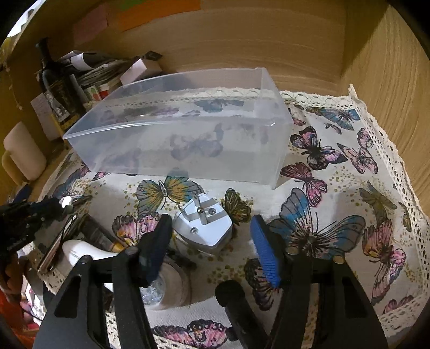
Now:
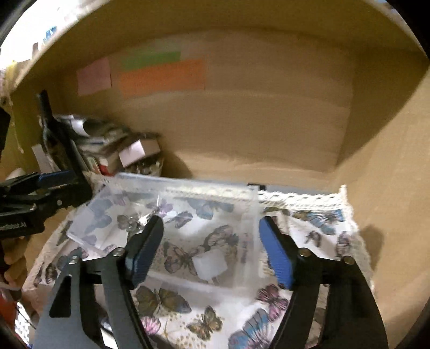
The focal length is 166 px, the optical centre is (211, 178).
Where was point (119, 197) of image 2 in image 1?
[121, 117]
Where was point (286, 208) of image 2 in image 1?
[297, 104]
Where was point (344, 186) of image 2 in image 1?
[351, 84]
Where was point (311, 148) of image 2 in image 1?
[312, 56]
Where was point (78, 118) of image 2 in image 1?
[77, 53]
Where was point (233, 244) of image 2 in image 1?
[249, 129]
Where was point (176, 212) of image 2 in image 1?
[183, 112]
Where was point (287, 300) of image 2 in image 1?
[324, 180]
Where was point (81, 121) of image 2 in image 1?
[80, 54]
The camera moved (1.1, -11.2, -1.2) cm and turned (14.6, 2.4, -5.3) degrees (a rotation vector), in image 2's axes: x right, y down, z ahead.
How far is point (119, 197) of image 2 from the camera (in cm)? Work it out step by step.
Match in image 1: (121, 117)
Lens distortion: too large to triangulate
Estimated depth ≈ 32.6 cm
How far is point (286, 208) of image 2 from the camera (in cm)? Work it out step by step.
Match in image 1: (297, 104)
Lens distortion: too large to triangulate
Estimated depth ≈ 29.6 cm
